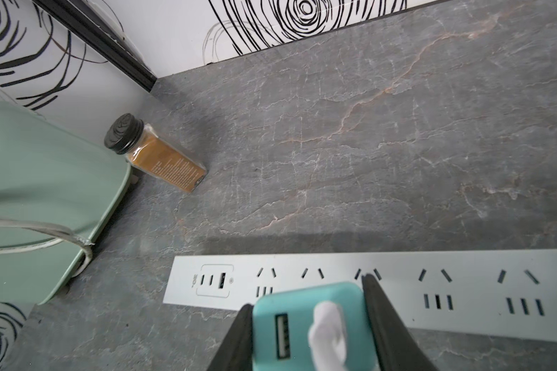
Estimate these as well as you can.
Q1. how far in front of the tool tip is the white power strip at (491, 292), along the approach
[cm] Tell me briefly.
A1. 3.7 centimeters ahead.

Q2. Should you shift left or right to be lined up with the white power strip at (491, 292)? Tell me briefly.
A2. It's right for the white power strip at (491, 292).

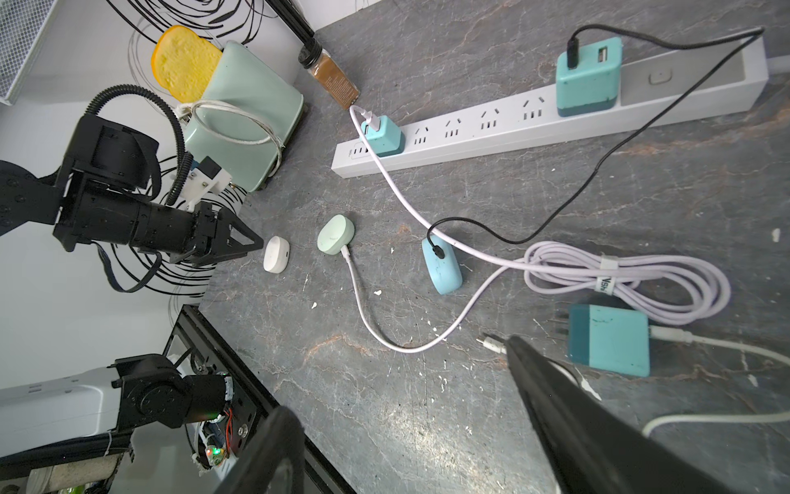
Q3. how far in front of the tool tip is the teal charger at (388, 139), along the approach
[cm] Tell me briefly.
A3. 31.7 centimeters ahead.

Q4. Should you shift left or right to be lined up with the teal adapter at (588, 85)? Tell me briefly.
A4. It's right for the teal adapter at (588, 85).

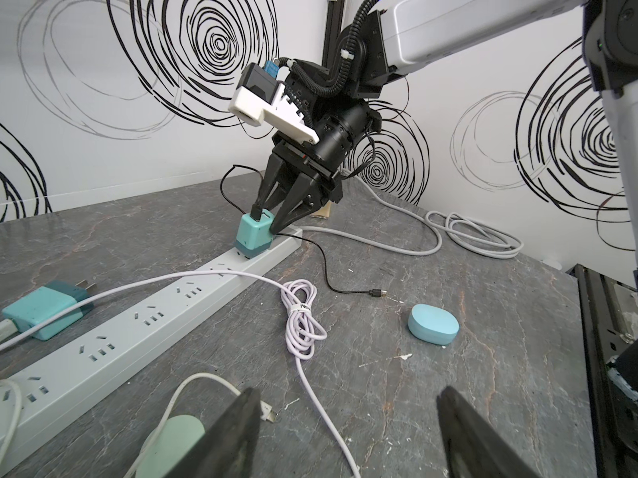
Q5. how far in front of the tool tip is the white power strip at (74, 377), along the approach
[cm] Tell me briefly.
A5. 7.4 centimeters ahead.

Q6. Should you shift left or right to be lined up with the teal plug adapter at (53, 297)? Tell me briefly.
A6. It's left for the teal plug adapter at (53, 297).

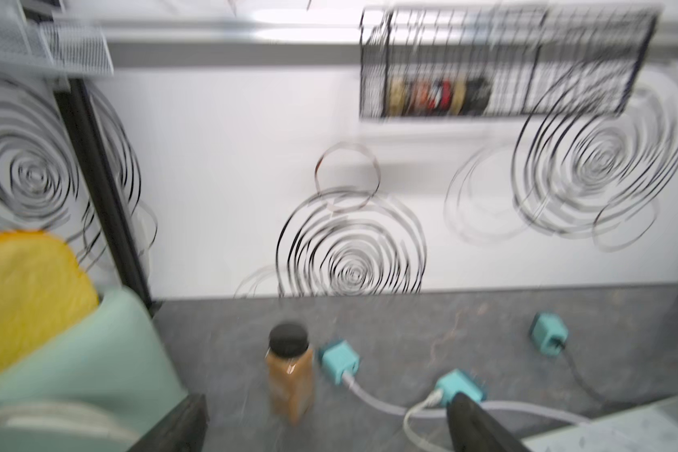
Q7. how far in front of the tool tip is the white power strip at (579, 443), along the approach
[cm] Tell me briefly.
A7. 9.5 centimeters ahead.

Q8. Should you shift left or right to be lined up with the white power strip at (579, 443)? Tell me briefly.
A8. It's right for the white power strip at (579, 443).

